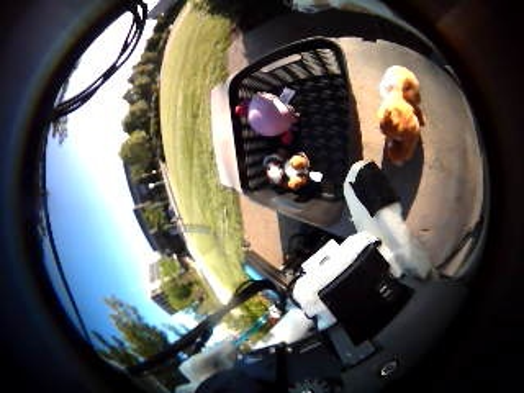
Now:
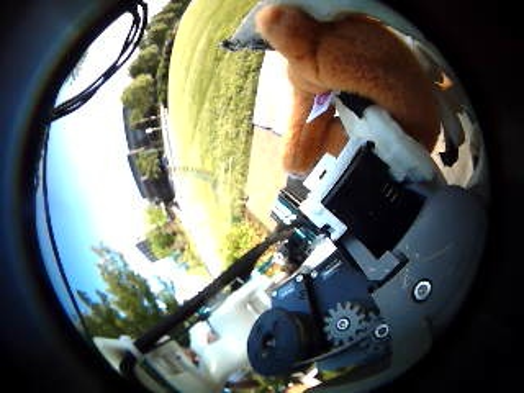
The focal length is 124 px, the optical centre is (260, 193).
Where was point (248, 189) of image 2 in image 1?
[247, 236]
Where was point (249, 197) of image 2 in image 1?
[250, 243]
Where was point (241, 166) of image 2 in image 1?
[235, 215]
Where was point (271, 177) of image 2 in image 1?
[263, 222]
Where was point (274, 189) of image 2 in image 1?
[269, 233]
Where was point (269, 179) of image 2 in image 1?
[262, 224]
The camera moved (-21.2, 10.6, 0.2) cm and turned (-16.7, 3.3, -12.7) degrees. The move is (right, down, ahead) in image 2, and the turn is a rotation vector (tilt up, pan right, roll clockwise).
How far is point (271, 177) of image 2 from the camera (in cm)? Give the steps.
In image 1: (263, 222)
Lens distortion: small
Without the rotation = (263, 222) rotated by (16.7, -3.3, 12.7) degrees = (254, 185)
Shift in x = 254 − 271 = -17 px
Pixels from centre = 254 − 260 = -6 px
Depth = (focal length × move right − pixels from centre × move ahead) ÷ shift = (124 × (-21.2) − (-6) × 0.2) ÷ (-17) = (-2628.8 − (-1.2)) ÷ (-17) = -2627.6 ÷ (-17) = 154.6 cm
